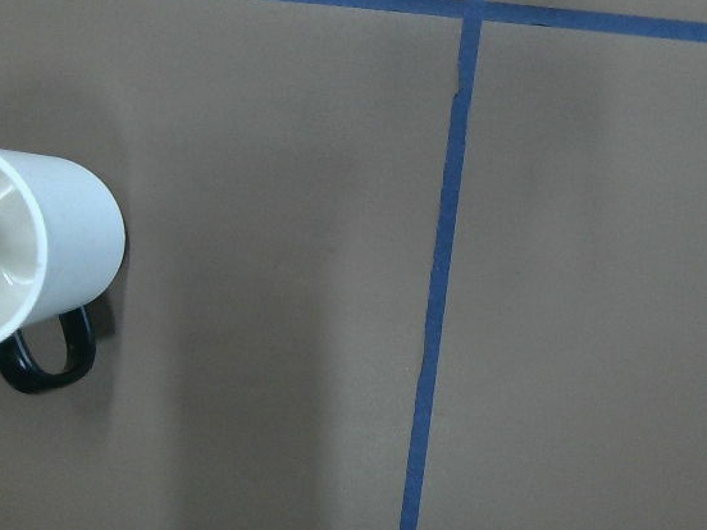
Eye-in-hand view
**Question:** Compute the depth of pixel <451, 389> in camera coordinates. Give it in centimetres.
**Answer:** 34

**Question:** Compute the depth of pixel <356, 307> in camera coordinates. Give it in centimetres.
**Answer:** 34

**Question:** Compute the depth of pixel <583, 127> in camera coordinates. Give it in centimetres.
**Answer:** 32

